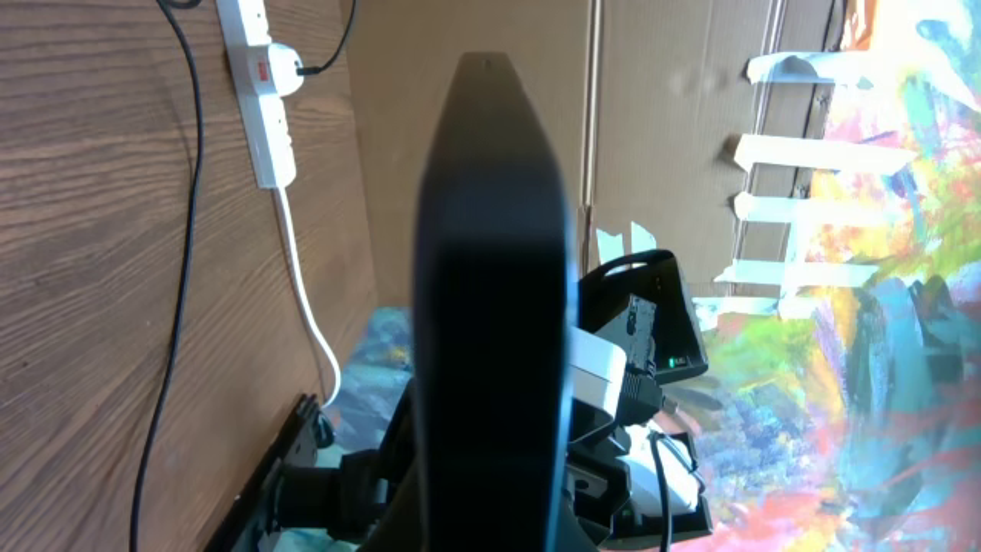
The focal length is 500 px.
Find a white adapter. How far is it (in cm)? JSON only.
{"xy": [264, 60], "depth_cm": 49.2}
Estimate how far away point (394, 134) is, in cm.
92.4
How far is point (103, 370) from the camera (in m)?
0.346
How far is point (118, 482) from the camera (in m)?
0.357
